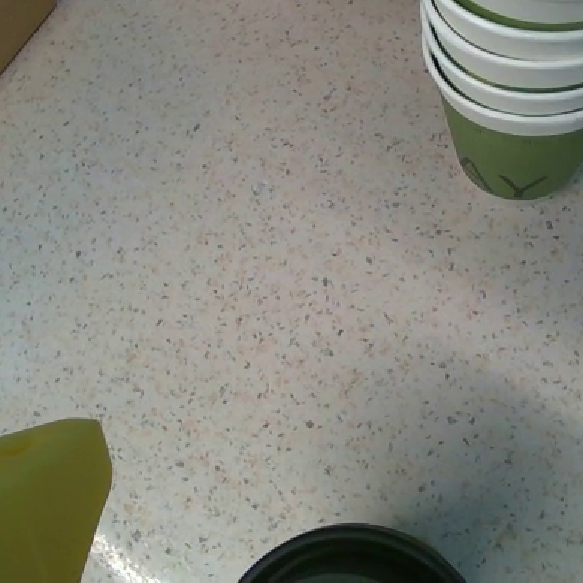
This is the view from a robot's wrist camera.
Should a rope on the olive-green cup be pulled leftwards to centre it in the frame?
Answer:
Yes.
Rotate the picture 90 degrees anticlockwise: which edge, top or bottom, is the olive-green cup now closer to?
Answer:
Top.
